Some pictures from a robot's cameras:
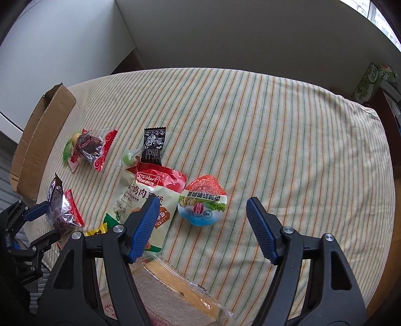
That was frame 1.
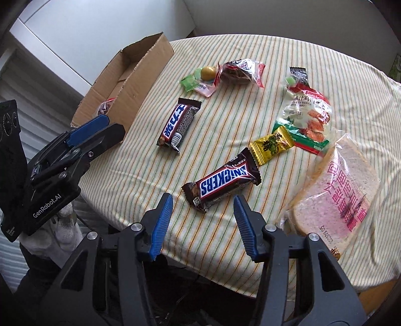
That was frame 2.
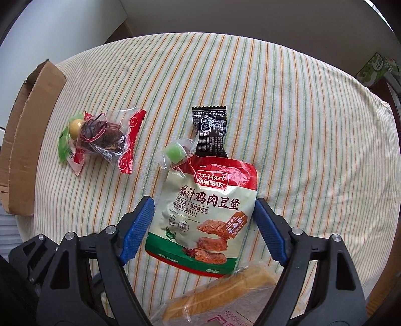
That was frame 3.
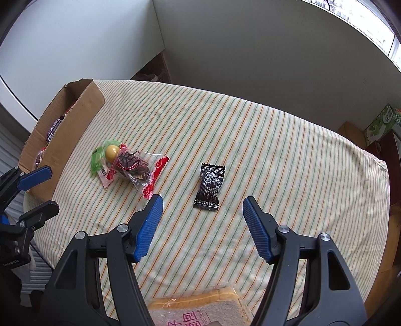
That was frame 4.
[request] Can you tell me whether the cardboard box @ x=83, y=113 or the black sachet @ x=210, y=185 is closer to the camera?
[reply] the black sachet
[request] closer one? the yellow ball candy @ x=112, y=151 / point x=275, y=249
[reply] point x=275, y=249
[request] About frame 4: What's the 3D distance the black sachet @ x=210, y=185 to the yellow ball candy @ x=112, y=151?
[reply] about 5.9 inches
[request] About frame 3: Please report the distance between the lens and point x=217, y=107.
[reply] about 4.8 inches
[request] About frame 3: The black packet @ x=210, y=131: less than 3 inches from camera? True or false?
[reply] false
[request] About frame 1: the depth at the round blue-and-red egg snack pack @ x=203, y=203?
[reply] about 4.7 inches
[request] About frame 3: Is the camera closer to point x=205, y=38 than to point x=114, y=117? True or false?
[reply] false
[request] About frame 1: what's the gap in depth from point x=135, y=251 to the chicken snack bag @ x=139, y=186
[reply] about 2.9 inches
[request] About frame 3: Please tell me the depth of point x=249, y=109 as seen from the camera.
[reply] about 5.1 inches
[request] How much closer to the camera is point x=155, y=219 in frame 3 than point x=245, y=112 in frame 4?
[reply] 4.2 inches
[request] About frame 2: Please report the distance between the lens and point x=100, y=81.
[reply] about 11.8 inches
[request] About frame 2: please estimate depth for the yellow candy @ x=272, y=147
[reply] about 6.1 inches
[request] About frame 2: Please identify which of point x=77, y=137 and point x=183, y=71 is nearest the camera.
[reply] point x=77, y=137
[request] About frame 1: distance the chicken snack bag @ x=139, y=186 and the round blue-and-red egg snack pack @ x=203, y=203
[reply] about 2.5 inches
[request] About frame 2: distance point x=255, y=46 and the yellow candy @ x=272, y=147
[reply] about 8.8 inches
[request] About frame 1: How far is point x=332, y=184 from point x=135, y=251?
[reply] about 7.3 inches
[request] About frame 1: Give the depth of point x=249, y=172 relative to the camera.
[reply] about 5.6 inches
